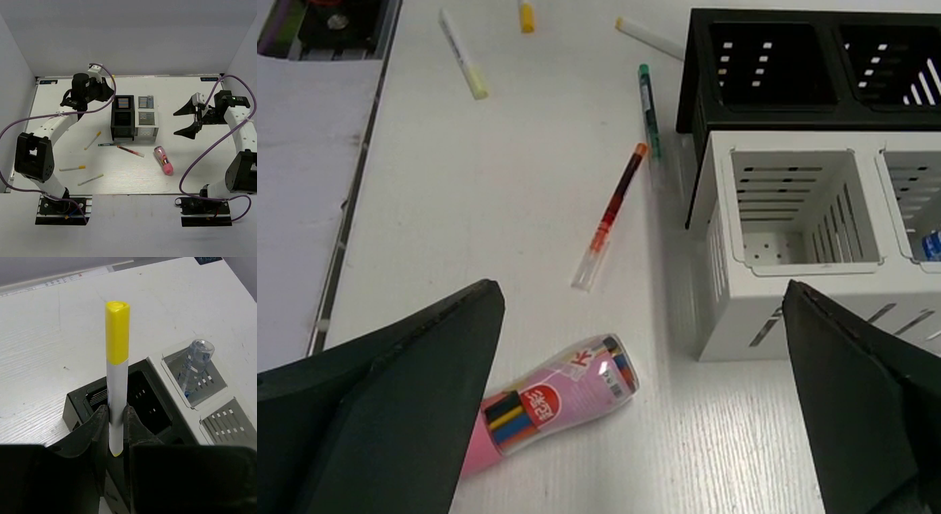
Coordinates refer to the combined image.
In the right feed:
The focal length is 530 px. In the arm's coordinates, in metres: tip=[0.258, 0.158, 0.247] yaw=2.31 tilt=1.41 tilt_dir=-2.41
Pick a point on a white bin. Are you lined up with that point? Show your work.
White bin: pixel (933, 153)
Going straight down, the gripper lands at: (623, 436)
Error right in the image ≈ 0.181 m
Error up in the image ≈ 0.148 m
Image right, in the arm's axes = (cos(yaw), sin(yaw)) = (cos(2.31), sin(2.31)) = (-0.674, 0.739)
Image up, in the arm's axes = (-sin(yaw), cos(yaw)) = (-0.739, -0.674)
Move = error right · image right + error up · image up = 0.181 · (-0.674, 0.739) + 0.148 · (-0.739, -0.674) = (-0.231, 0.034) m
Target = tip + move = (0.258, 0.158) + (-0.231, 0.034) = (0.027, 0.192) m
Distance to move = √((-0.231)² + 0.034²) = 0.233 m
Lined up (within 0.02 m)? 0.233 ≥ 0.02, so no
